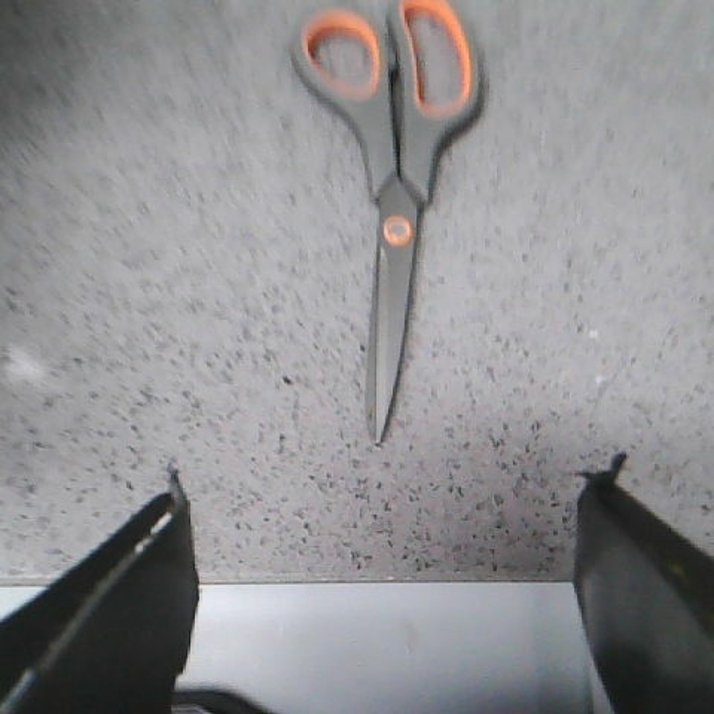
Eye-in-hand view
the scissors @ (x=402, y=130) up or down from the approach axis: Up.
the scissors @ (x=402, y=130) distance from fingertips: 205 mm.
